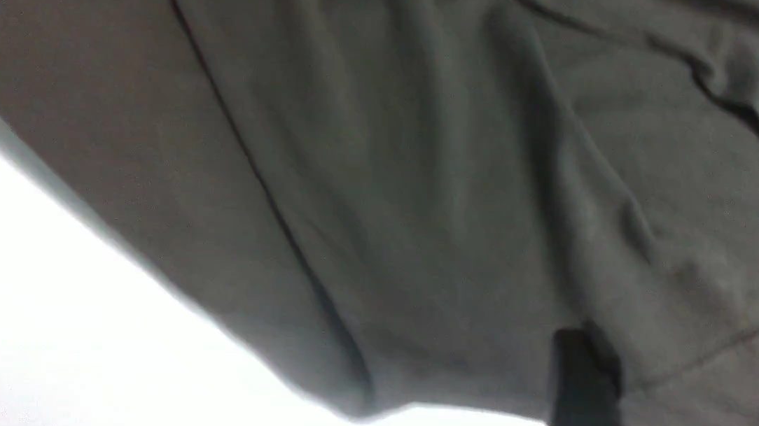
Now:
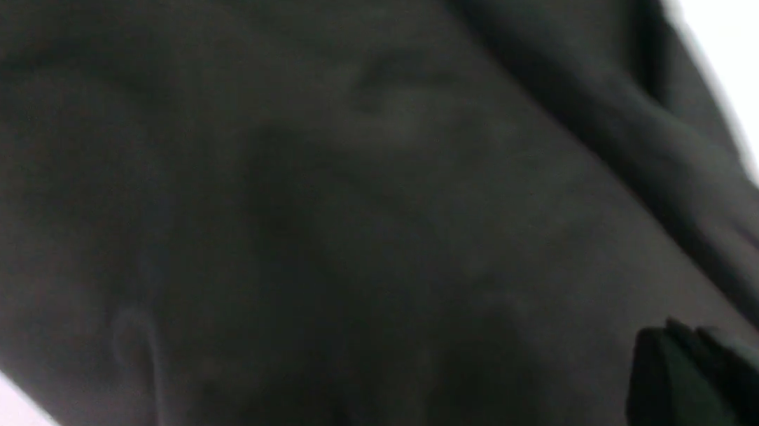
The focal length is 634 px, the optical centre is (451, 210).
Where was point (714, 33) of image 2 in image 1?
out of view
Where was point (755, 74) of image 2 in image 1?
out of view
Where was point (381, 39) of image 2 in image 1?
out of view
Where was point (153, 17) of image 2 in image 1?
out of view
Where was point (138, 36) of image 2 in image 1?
out of view
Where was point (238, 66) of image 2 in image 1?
out of view
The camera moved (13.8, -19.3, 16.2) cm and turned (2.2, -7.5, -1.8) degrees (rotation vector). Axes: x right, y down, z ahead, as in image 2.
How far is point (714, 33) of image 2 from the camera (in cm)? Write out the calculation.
In image 1: out of view, so can't triangulate
Estimated depth ≈ 24.2 cm
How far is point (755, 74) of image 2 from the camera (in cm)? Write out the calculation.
In image 1: out of view, so can't triangulate
Estimated depth ≈ 23.9 cm
